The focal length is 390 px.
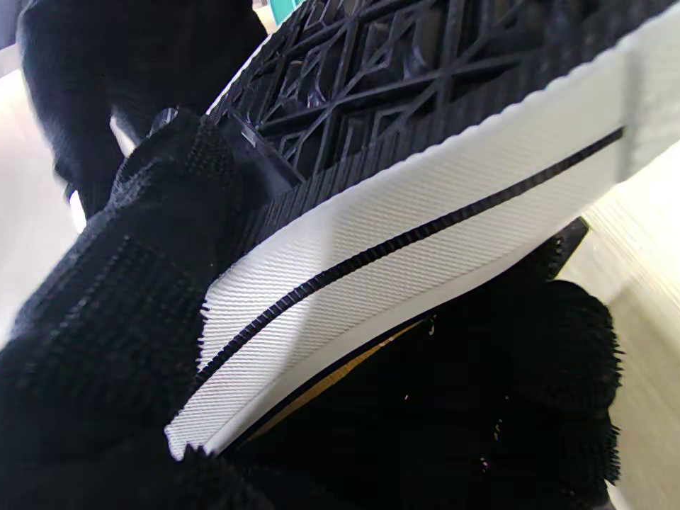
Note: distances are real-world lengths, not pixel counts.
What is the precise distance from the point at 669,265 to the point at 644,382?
0.324 ft

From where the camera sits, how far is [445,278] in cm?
7.8

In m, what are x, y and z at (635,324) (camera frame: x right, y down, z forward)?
(0.207, 0.049, 0.292)

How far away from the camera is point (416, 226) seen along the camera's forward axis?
0.071m

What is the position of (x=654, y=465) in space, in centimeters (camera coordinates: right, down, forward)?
(24.0, 16.2, 31.3)

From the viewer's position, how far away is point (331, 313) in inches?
3.13

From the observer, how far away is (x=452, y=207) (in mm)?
69

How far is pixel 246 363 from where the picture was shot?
8.4cm

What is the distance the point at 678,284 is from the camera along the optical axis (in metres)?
0.252

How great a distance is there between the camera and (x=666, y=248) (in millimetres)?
252

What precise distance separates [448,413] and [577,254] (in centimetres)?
27.6

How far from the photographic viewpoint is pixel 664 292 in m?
0.263

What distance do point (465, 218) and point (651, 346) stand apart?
0.295 metres

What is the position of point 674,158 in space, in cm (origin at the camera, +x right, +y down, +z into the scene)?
(18.1, -5.2, 23.1)

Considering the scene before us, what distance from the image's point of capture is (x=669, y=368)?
0.276 m
